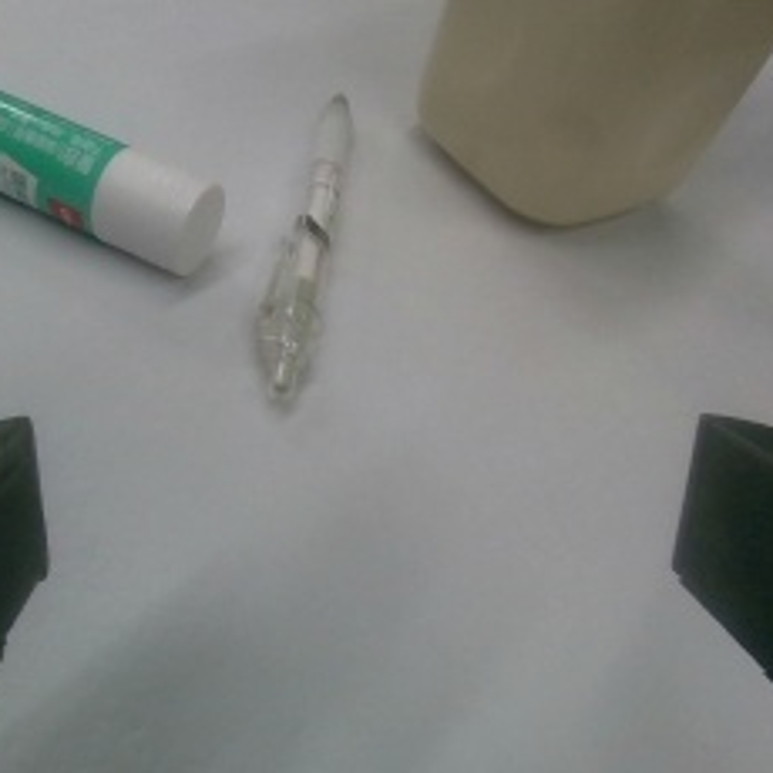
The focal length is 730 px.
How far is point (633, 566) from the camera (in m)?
0.164
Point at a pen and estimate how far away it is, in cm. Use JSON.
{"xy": [297, 283], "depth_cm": 19.1}
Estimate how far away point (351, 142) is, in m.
0.255
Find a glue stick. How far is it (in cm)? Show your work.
Position in the image: (122, 196)
Endpoints: (26, 202), (63, 120)
Apparent span = sqrt((63 - 26)^2 + (202 - 120)^2) = 90 px
Physical span ≈ 2.3 cm
Depth = focal length * physical span / apparent span = 730 * 2.3 / 90 = 18.7 cm
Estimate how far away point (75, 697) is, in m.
0.124
